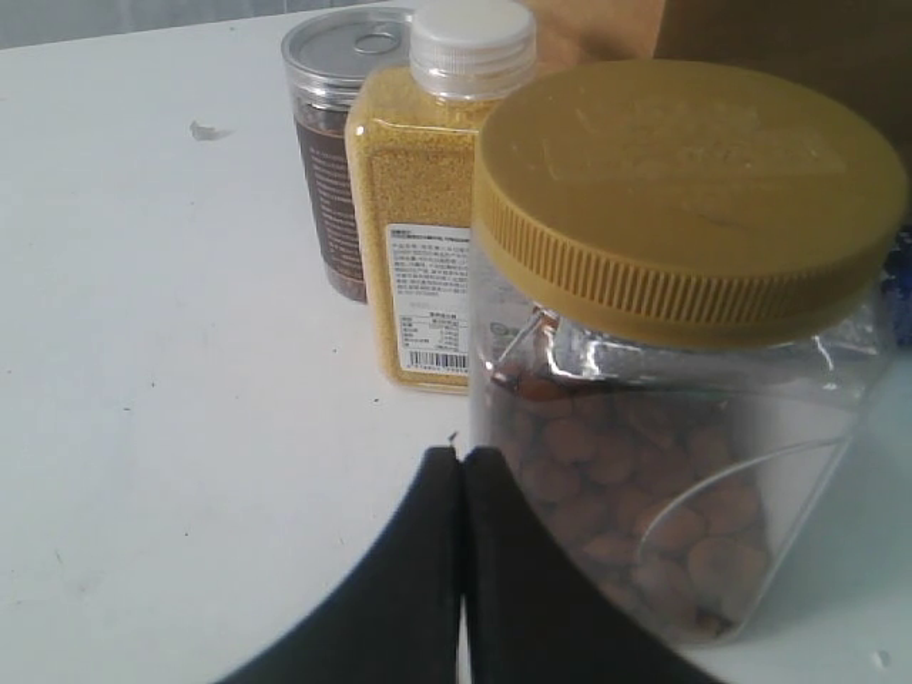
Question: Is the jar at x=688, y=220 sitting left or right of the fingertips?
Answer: My answer: right.

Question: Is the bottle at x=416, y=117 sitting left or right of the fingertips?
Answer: My answer: left.

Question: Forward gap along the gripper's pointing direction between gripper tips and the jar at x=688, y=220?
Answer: 3.1 cm along the approach axis.

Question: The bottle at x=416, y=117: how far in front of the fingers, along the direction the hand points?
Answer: Something like 12.8 cm.

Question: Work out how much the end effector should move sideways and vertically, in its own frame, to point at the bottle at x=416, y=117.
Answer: Shift 1.3 cm left and 5.1 cm up.

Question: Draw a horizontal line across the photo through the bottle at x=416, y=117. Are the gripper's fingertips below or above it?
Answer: The gripper's fingertips appear below the bottle at x=416, y=117 in the photo.

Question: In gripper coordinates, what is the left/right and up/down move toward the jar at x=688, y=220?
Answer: Go 4.3 cm right and 4.1 cm up.

